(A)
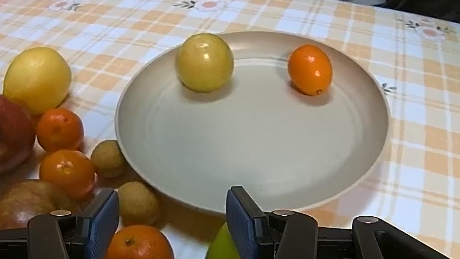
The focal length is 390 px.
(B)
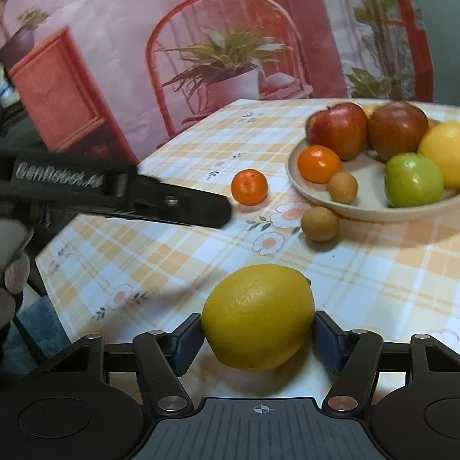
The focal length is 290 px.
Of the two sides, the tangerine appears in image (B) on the right.
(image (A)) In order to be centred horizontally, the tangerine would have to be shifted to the right.
